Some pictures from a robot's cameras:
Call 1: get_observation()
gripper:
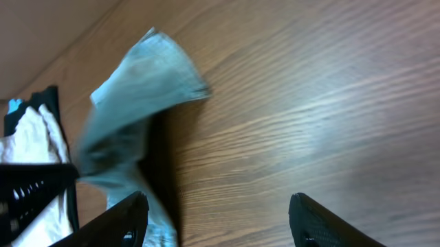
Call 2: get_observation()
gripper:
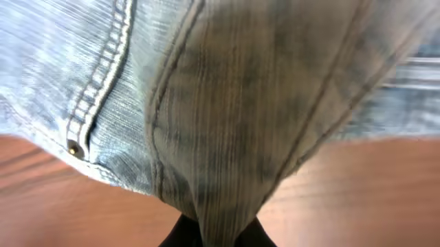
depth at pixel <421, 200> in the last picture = 5 inches
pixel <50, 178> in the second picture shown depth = 7 inches
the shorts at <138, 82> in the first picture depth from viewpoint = 16 inches
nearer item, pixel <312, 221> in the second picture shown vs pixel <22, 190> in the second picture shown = Pixel <312, 221> in the second picture shown
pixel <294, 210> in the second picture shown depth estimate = 6 inches
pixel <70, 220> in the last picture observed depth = 8 inches
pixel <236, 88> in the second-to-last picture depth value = 15 inches
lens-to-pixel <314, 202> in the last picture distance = 6 inches
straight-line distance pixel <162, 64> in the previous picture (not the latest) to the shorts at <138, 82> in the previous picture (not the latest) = 2 inches
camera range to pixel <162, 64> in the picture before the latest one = 17 inches
